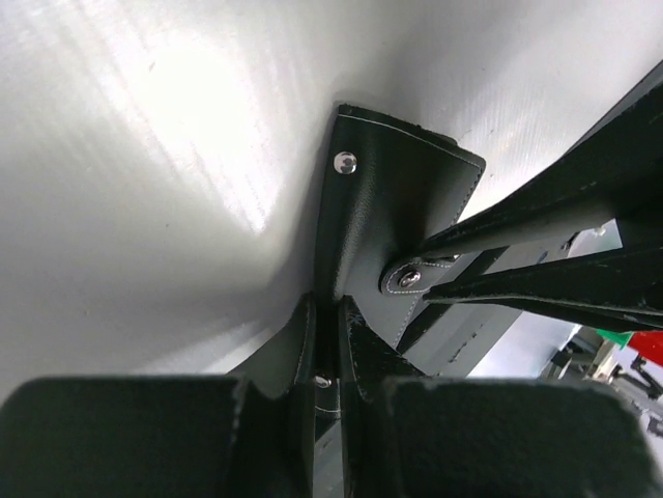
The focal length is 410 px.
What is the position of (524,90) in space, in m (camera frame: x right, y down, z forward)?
(0.095, -0.077, 0.197)

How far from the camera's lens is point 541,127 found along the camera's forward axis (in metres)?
0.232

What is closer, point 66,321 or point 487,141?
point 66,321

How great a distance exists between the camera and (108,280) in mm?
99

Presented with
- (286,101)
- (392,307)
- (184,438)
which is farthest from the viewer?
(392,307)

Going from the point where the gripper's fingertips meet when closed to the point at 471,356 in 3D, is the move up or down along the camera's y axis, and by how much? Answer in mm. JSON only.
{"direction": "down", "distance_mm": 69}

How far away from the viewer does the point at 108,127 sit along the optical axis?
0.084m

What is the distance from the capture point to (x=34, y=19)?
0.069m

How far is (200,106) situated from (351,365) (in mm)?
67

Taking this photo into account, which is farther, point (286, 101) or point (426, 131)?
point (426, 131)

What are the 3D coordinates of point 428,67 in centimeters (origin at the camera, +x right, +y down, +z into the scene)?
(3.4, -6.3, 14.1)

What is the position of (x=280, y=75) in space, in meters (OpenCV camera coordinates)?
(-0.013, -0.045, 0.105)

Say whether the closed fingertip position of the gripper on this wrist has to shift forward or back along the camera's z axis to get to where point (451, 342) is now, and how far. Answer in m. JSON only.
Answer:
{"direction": "forward", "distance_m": 0.138}

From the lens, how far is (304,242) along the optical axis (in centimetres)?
14.1

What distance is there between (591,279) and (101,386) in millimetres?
132

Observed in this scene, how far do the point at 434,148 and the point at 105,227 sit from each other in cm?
10.6

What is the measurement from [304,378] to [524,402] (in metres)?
0.050

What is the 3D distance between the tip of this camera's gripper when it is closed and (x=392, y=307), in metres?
0.044

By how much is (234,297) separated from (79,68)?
0.075 m

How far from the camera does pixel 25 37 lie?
69 millimetres

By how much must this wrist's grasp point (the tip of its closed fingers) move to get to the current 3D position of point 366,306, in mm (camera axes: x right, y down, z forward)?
(17, 5, 19)

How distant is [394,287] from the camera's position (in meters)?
0.170

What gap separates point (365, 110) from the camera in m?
0.123

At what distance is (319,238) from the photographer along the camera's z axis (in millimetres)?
140

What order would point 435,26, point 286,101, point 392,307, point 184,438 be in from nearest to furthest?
point 184,438 < point 286,101 < point 435,26 < point 392,307

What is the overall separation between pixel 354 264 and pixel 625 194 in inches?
3.32

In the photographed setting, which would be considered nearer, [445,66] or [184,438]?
[184,438]
